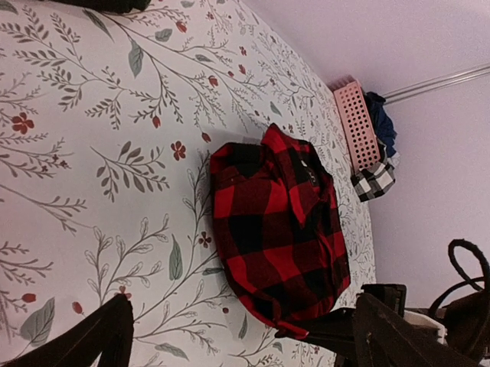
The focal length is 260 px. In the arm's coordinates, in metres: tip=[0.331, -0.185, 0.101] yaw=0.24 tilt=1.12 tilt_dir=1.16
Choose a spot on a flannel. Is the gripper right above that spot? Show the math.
Flannel: at (279, 237)
Where the gripper would land: (126, 290)
Gap right in the image ≈ 0.141 m
Gap up in the image ≈ 0.050 m
Image right, in the arm's axes = (cos(yaw), sin(yaw)) = (cos(0.24), sin(0.24)) = (0.971, 0.238)
Image up, in the arm's axes = (-sin(yaw), cos(yaw)) = (-0.238, 0.971)
Move = gap right × image right + gap up × image up = 0.141 × (0.971, 0.238) + 0.050 × (-0.238, 0.971) = (0.125, 0.082) m
Goal = tip + move = (0.331, -0.185) + (0.125, 0.082) = (0.456, -0.103) m
Length of the move = √(0.125² + 0.082²) = 0.149 m
Lined up (within 0.02 m)? 0.149 ≥ 0.02, so no
